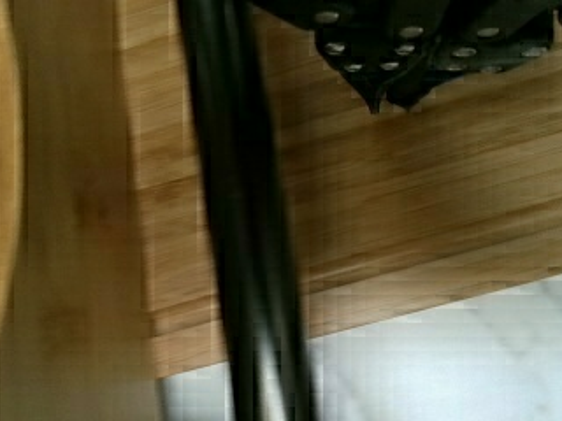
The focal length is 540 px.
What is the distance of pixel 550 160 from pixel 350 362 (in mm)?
103

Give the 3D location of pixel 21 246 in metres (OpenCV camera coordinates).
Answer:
(-0.060, 0.008, 0.126)

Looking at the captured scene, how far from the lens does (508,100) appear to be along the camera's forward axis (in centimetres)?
19.9

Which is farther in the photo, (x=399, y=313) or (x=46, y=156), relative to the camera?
(x=399, y=313)

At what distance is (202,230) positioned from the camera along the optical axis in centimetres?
20.3

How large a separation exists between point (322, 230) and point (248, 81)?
75 mm

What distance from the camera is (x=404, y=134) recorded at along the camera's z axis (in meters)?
0.20

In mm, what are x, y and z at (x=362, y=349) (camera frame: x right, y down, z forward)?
(30, 52, 203)

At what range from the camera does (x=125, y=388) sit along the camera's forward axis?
0.17 m

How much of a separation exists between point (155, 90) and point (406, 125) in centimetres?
9.8

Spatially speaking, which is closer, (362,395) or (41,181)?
(41,181)

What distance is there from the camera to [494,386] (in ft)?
0.64

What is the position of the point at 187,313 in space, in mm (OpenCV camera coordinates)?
(-35, 38, 201)

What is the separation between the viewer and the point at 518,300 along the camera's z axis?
19.8 centimetres

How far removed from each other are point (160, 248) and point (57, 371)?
0.252 feet

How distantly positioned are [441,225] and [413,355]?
49mm

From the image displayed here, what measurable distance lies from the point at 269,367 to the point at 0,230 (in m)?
0.07

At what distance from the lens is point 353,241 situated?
200 mm

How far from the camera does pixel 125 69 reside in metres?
0.22

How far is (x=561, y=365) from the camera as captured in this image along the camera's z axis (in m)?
0.19
